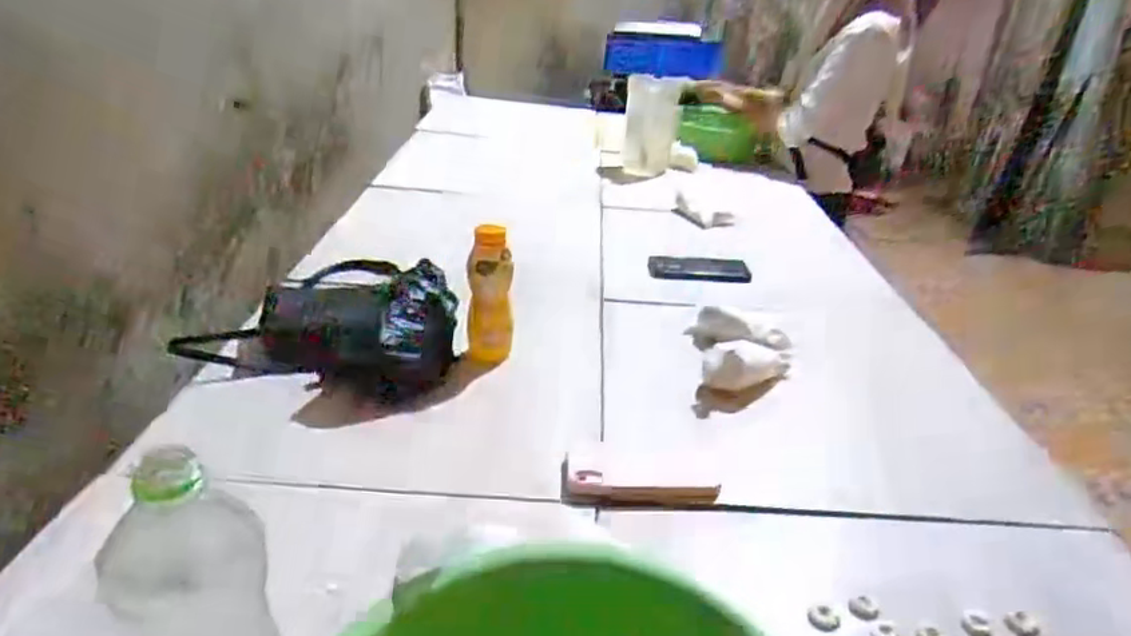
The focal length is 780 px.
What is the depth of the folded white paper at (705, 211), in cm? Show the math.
Opposite edges: (674, 197), (734, 223)
True span ≈ 13.3 cm
Span in the image = sqrt((734 - 674)^2 + (223 - 197)^2) = 65 px
Depth = focal length * true span / span in the image = 780 * 13.3 / 65 = 159.6 cm
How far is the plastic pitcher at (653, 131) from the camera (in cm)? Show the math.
Opposite edges: (655, 76), (644, 176)
True span ≈ 24.1 cm
Span in the image = sqrt((655 - 644)^2 + (176 - 76)^2) = 101 px
Depth = focal length * true span / span in the image = 780 * 24.1 / 101 = 186.1 cm
